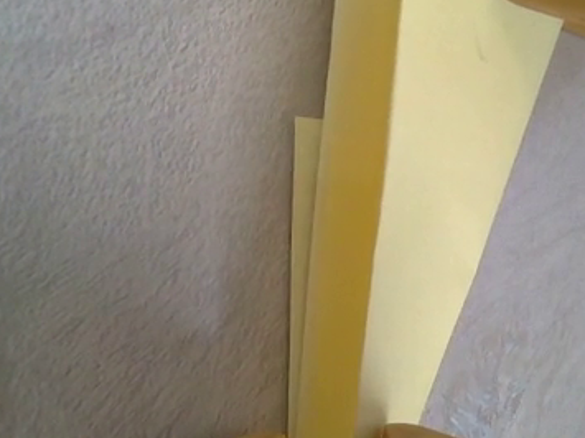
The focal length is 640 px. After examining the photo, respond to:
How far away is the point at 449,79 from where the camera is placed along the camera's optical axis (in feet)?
0.331

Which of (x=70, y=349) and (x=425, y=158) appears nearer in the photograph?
(x=70, y=349)

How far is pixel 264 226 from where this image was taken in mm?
94

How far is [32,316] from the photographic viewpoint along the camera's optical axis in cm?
7.4

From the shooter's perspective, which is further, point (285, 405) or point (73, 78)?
point (285, 405)

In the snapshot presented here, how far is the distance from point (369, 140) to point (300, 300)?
1.05 inches

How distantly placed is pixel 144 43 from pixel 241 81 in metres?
0.015

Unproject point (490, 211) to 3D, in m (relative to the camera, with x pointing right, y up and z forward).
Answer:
(0.039, 0.001, 0.124)

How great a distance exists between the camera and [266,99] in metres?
0.093

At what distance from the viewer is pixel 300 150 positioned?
3.84 inches

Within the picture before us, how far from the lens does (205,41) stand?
8.6 cm

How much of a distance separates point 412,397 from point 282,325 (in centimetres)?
3.1

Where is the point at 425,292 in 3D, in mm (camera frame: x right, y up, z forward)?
(23, -13, 109)

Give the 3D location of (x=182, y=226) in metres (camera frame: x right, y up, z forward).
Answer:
(-0.014, -0.001, 0.086)

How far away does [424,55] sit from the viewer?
0.310 ft

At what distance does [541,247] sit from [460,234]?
0.126ft

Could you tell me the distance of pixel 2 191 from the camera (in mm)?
72

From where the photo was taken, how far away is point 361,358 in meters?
0.092

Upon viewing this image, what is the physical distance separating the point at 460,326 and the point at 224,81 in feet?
0.228

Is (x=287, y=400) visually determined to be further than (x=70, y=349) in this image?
Yes

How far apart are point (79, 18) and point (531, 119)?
99 mm
